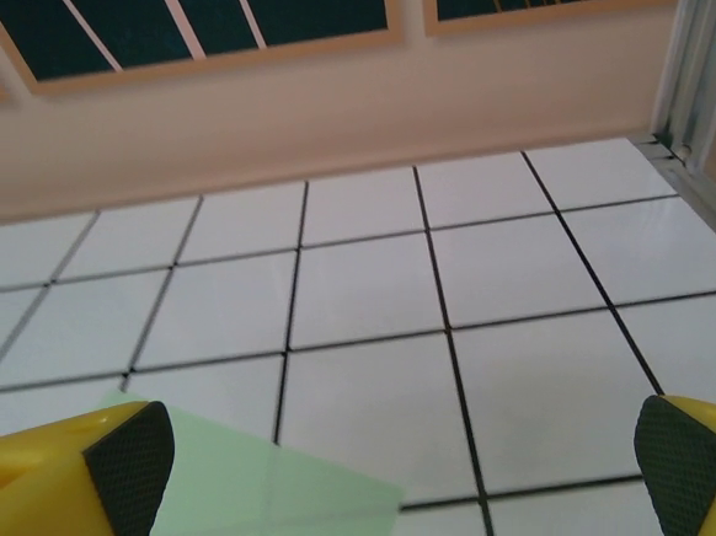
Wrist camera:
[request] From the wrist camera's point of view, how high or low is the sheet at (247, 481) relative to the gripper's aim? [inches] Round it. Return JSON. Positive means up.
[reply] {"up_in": -5}
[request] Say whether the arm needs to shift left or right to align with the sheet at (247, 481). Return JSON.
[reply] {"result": "left"}
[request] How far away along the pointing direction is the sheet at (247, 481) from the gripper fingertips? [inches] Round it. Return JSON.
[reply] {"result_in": 4}
